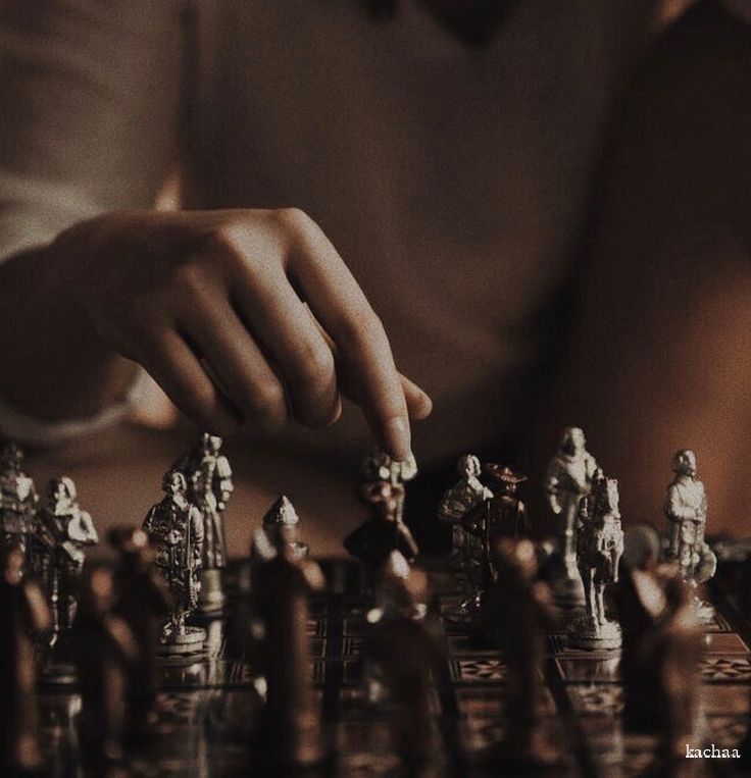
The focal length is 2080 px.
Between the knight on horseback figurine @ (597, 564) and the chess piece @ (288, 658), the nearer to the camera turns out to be the chess piece.
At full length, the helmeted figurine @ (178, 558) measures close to 5.7 centimetres.
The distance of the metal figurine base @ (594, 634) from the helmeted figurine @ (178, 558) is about 13.2 centimetres.
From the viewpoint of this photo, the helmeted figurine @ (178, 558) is 65.4 centimetres away.
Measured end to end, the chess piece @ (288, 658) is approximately 6.4 centimetres.
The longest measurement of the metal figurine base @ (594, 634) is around 1.6 centimetres.
